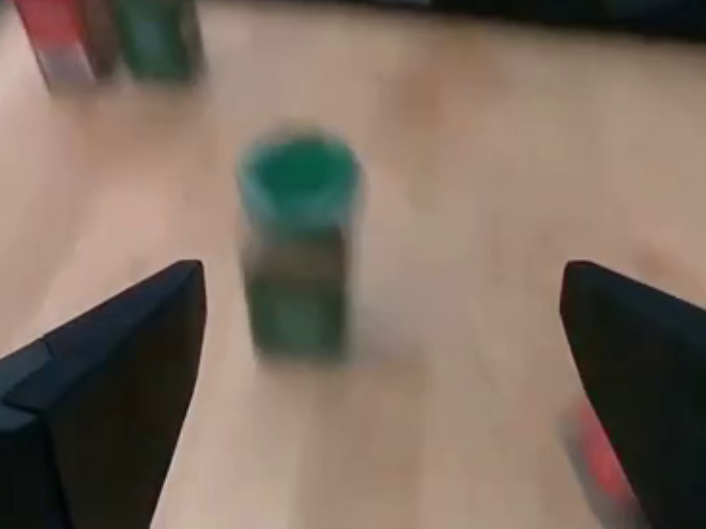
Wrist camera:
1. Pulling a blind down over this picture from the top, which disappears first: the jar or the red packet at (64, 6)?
the red packet
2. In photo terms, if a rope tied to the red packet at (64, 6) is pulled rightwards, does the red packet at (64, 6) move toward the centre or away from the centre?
toward the centre
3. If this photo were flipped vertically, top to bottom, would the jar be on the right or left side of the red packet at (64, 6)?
right
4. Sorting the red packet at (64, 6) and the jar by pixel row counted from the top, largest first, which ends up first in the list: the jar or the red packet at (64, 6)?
the jar
